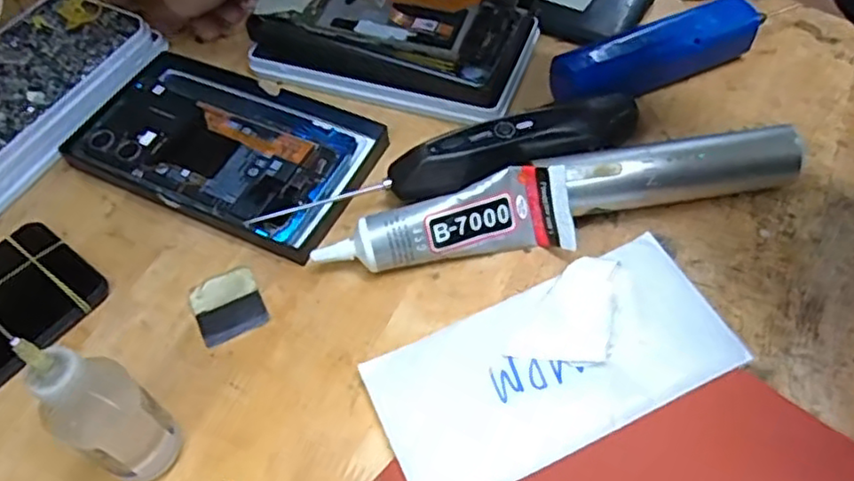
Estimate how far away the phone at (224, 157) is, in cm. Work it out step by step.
Opposite edges: (106, 101), (348, 205)
Actual span across the view ≈ 16.2 cm
Span in the image = √((348 - 106)² + (205 - 101)²) = 263 px
Focal length ≈ 680 px
Distance = focal length · actual span / span in the image = 680 · 16.2 / 263 = 41.9 cm
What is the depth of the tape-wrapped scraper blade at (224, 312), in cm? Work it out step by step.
Opposite edges: (195, 319), (260, 292)
Actual span across the view ≈ 3.7 cm
Span in the image = √((260 - 195)² + (319 - 292)²) = 70 px
Distance = focal length · actual span / span in the image = 680 · 3.7 / 70 = 35.9 cm
